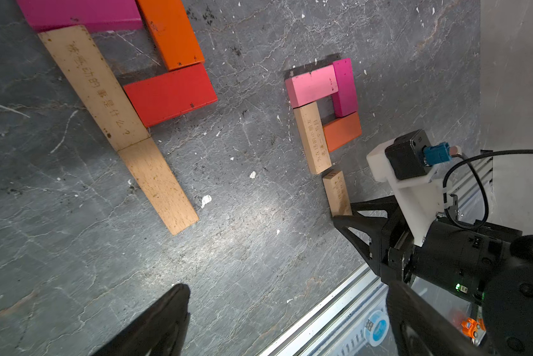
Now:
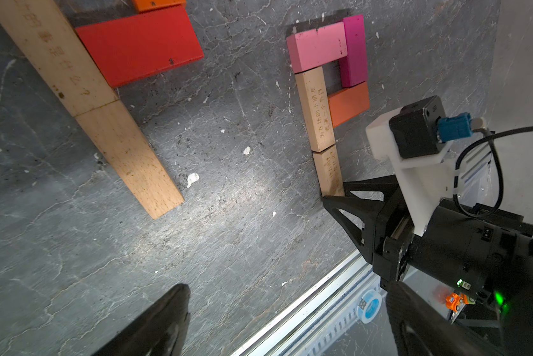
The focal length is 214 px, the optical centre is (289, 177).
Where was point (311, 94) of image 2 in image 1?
[307, 125]
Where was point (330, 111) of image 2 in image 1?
[326, 138]
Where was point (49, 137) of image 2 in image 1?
[95, 168]
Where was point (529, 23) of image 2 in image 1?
[510, 52]
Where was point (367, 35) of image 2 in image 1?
[356, 73]
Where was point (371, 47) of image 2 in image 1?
[360, 82]
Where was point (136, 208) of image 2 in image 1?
[158, 226]
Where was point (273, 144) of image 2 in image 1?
[275, 169]
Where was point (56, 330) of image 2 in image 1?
[85, 337]
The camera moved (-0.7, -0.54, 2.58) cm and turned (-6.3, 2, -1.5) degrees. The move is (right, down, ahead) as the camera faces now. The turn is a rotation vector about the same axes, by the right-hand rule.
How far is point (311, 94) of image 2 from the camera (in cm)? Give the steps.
In image 1: (307, 125)
Lens distortion: small, but non-square pixels can throw off triangulation
Depth ≈ 20.6 cm
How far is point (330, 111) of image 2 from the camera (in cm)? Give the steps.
In image 1: (326, 138)
Lens distortion: small
With the camera's turn undone = (326, 138) rotated by (6.3, -2, 1.5) degrees = (321, 114)
Disparity in x = 321 - 330 = -9 px, too small to triangulate
Depth ≈ 22.4 cm
